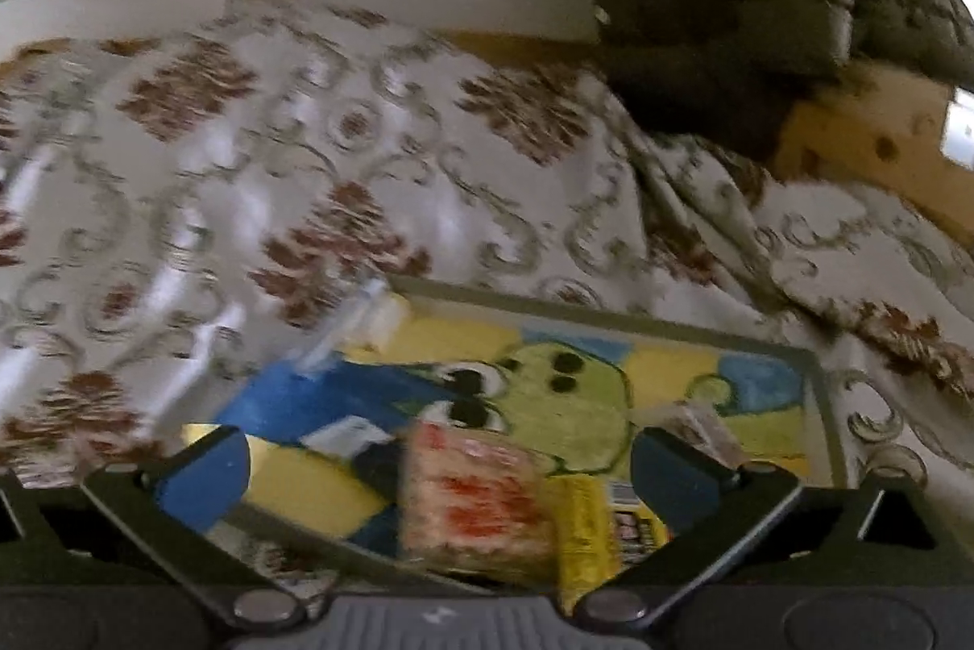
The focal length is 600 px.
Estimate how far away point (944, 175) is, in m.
0.415
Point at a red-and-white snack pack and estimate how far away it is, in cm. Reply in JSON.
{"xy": [475, 502], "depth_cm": 26.8}
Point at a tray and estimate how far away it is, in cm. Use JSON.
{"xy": [777, 400], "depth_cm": 37.6}
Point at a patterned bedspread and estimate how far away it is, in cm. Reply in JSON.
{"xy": [153, 212], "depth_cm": 49.9}
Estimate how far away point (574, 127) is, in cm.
68.8
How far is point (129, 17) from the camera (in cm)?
90.5
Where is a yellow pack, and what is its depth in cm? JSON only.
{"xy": [596, 535], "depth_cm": 24.4}
